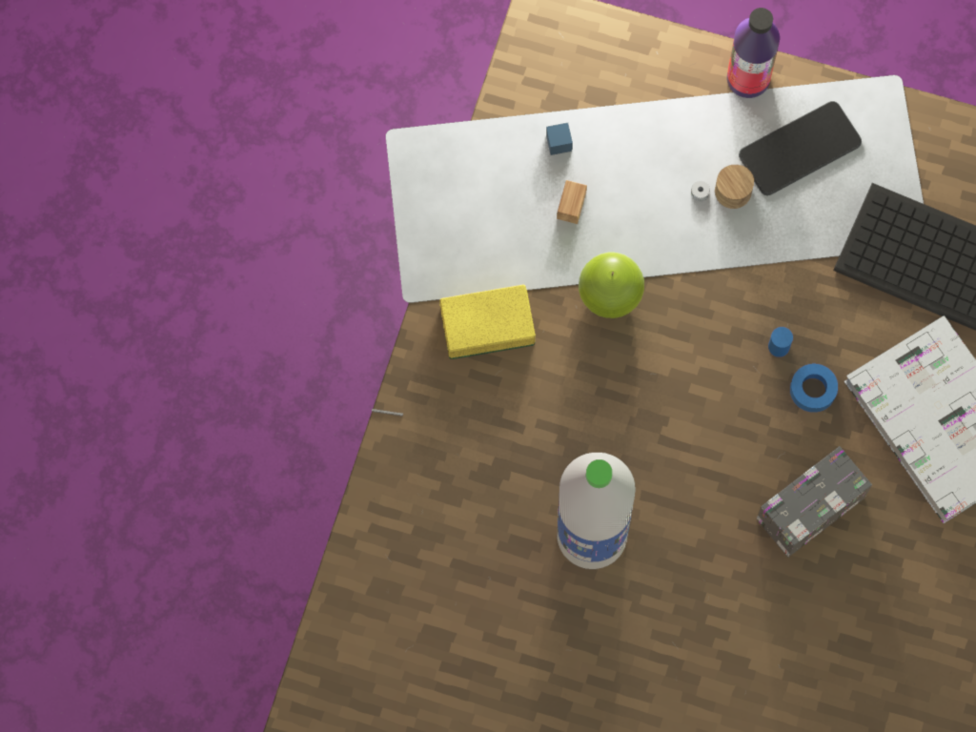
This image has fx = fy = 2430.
**checking depth order, the bottle at x=595, y=510 or the spot at x=836, y=55 nearer the camera?**
The bottle at x=595, y=510

**Depth to the spot at x=389, y=222, please.**
Approx. 4.04 metres

**Distance from camera: which is greater, the spot at x=358, y=222 or the box at x=813, y=501?**
The spot at x=358, y=222

**Is the block at x=571, y=202 at less than 7 metres from the camera?**
Yes

**The cylinder at x=780, y=341 — depth?**
Approx. 3.08 metres

**Not the pixel distance, the real one: how far is the bottle at x=595, y=510 from the block at x=571, y=202?**
Approx. 0.52 metres

**What is the distance between the box at x=813, y=501 and the cylinder at x=780, y=341, measured point to point?**
Approx. 0.22 metres

